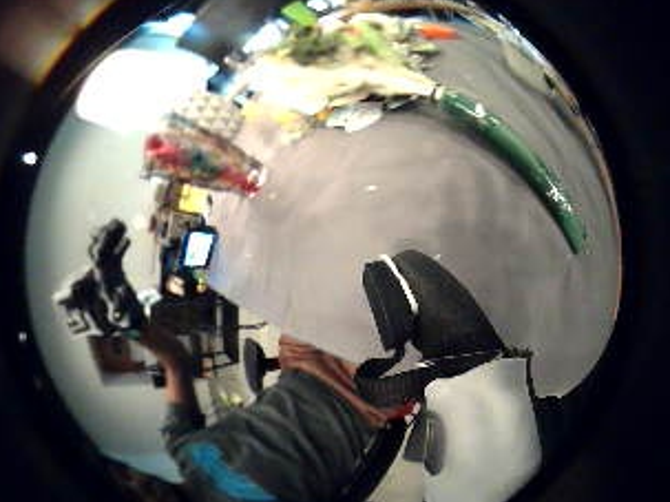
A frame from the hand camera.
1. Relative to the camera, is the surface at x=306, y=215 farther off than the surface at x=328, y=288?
Yes
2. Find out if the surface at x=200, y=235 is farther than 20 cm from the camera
Yes
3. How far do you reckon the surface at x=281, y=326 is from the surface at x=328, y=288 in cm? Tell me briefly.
Approximately 11.2 cm.
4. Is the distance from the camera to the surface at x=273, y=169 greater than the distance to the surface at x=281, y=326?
Yes
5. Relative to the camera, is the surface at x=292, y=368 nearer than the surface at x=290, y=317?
No
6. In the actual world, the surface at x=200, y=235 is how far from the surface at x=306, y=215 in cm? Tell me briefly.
Roughly 39.4 cm in a straight line.
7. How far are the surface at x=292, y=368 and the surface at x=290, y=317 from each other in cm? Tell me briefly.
Best guess: 25.8 cm.
